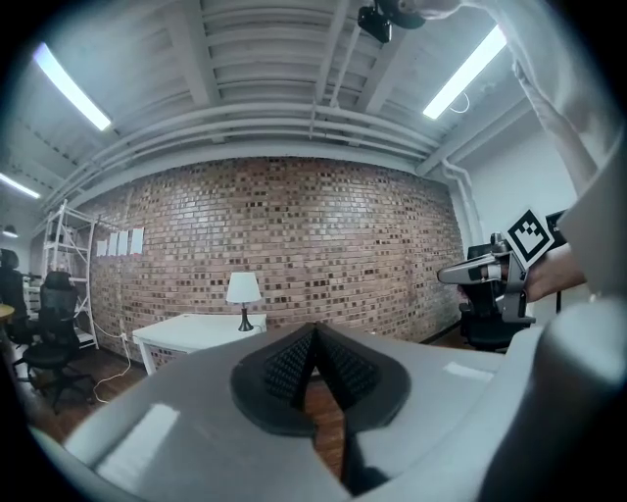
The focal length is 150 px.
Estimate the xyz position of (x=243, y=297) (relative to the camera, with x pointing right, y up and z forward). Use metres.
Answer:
(-0.389, -0.271, 0.769)

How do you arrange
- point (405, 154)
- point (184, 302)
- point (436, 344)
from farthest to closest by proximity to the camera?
point (405, 154) → point (436, 344) → point (184, 302)

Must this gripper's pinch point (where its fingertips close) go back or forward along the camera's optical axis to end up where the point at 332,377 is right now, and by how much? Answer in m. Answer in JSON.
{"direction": "back", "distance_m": 0.030}

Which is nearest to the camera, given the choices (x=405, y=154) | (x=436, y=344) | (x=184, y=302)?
(x=184, y=302)

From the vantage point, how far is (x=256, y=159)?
142.8 cm

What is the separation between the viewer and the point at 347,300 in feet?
4.434

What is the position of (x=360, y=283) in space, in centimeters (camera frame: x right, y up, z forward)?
(47.0, -33.7, 140.0)

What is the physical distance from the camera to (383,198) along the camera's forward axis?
1630 millimetres

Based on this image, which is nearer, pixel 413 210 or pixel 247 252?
pixel 247 252

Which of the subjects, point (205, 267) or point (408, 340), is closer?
point (205, 267)

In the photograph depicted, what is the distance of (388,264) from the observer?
4.902 ft

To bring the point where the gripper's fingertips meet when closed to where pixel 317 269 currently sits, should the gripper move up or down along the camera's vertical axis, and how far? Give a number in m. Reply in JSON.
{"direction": "down", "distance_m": 0.125}

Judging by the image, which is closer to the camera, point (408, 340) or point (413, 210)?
point (408, 340)

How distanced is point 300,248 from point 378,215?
0.970m

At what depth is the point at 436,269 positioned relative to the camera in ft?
5.348

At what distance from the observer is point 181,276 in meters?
1.110

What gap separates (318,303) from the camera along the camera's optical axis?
1.301 m

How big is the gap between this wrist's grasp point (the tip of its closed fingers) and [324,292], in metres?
1.268

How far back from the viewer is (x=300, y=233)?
1.376 meters

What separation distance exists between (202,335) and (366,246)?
1549 mm

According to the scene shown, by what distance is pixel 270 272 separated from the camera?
127.2 centimetres

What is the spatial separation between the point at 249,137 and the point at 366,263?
2.027m

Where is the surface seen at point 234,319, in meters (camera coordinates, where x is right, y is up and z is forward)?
(-0.620, -0.554, 1.036)

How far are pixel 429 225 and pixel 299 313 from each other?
202.9 centimetres

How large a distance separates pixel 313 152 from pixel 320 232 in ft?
3.286

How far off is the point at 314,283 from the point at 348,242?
1.718 ft

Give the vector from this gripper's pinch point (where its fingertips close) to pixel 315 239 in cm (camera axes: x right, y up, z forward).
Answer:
(2.6, 14.9, 128.4)
